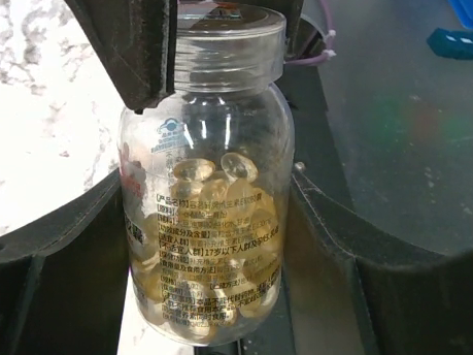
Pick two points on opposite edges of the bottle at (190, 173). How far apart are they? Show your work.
True span ≈ 4.6 cm
Edges: (121, 173), (290, 173)
Span in pixels = 290 - 121 = 169 px
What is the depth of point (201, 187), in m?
0.099
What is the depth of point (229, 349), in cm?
30.2
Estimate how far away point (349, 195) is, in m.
0.391
